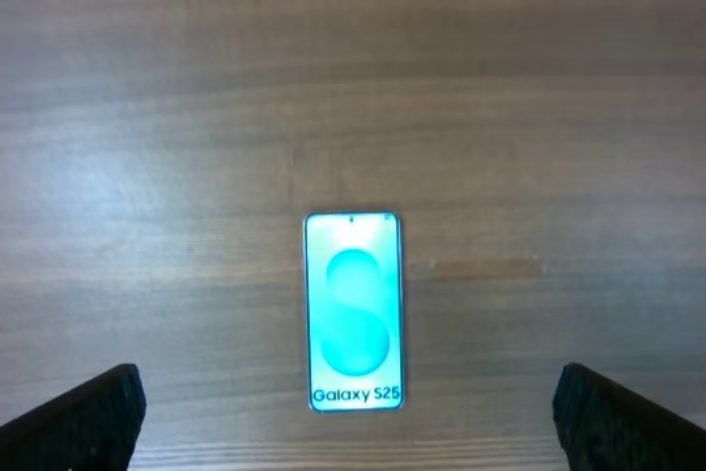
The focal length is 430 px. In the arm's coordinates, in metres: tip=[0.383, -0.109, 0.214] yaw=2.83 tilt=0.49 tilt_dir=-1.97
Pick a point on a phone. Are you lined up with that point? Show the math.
Phone: at (353, 240)
Spot straight below the gripper: (337, 291)
Offset right in the image ≈ 0.012 m
Offset up in the image ≈ 0.038 m
Image right, in the arm's axes = (cos(yaw), sin(yaw)) = (cos(2.83), sin(2.83)) = (-0.952, 0.307)
Image up, in the arm's axes = (-sin(yaw), cos(yaw)) = (-0.307, -0.952)
Move = offset right × image right + offset up × image up = 0.012 × (-0.952, 0.307) + 0.038 × (-0.307, -0.952) = (-0.023, -0.032) m
Goal = tip + move = (0.383, -0.109) + (-0.023, -0.032) = (0.360, -0.141) m
Distance to move = √((-0.023)² + (-0.032)²) = 0.039 m
Lined up (within 0.02 m)? 0.039 ≥ 0.02, so no
